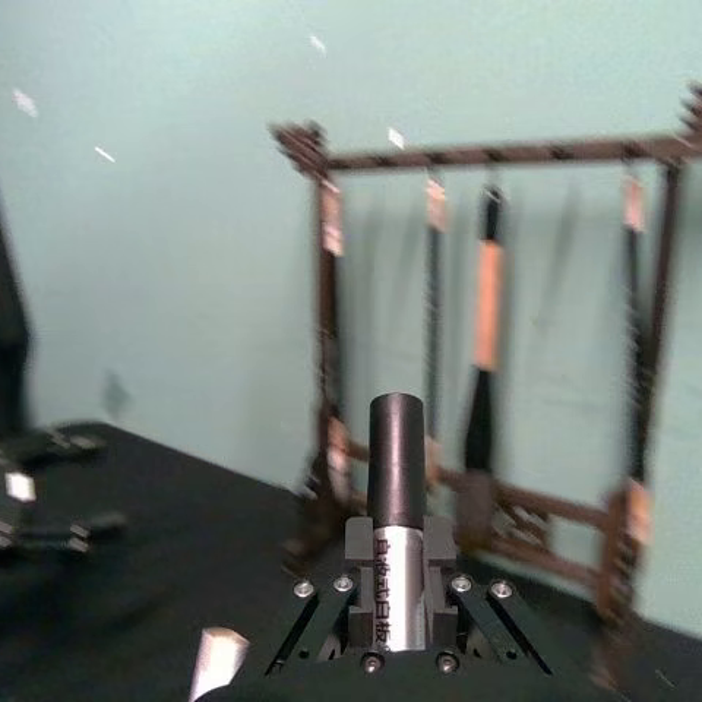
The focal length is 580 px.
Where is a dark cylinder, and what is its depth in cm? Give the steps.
Location: (395, 464)
Edges: (396, 394), (396, 525)
Size in pixels = 525 - 394 = 131 px
Physical size: about 3.9 cm
Depth = focal length * physical size / size in pixels = 580 * 3.9 / 131 = 17.3 cm
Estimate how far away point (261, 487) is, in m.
0.627
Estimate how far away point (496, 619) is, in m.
0.127
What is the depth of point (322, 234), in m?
0.433
